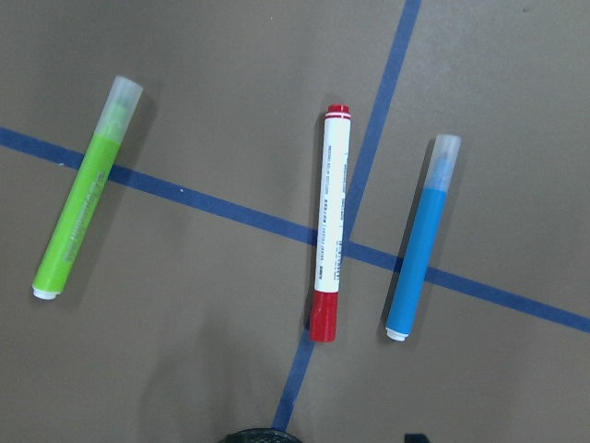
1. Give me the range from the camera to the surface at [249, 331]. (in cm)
26.7 centimetres
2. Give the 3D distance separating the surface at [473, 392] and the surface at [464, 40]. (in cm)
23.3 centimetres
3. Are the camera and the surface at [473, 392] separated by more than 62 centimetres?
no
